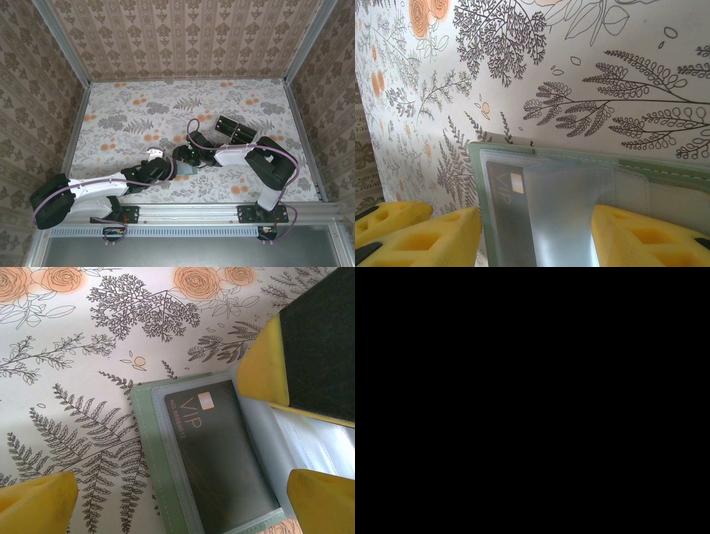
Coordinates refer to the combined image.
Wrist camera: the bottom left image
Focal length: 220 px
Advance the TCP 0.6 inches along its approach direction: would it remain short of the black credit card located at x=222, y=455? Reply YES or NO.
YES
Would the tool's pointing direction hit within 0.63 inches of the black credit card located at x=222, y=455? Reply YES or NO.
NO
